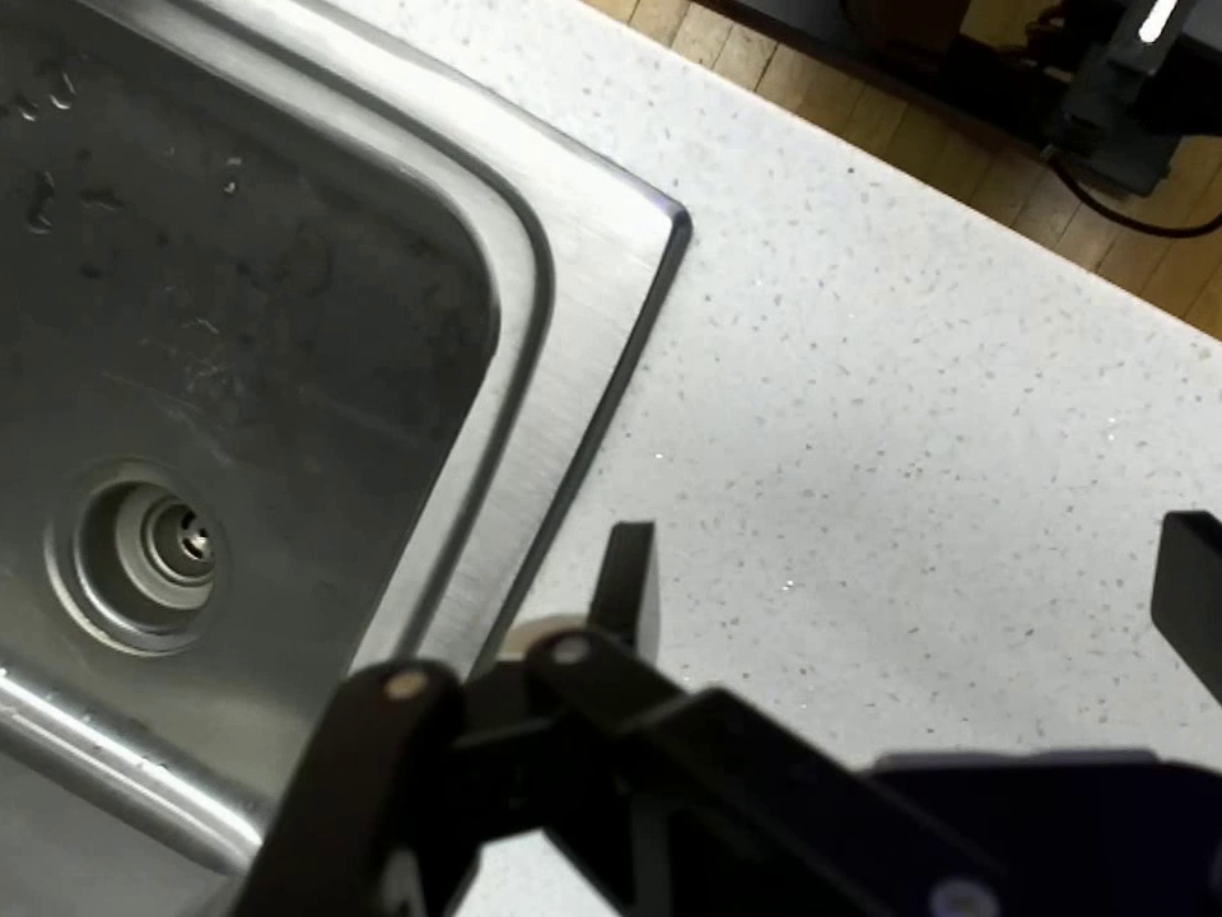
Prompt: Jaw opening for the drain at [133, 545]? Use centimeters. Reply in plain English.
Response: To grasp the drain at [133, 545], the gripper must open about 10.3 cm.

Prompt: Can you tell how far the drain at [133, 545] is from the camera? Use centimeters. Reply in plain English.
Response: The camera sees the drain at [133, 545] at a depth of 55.3 cm.

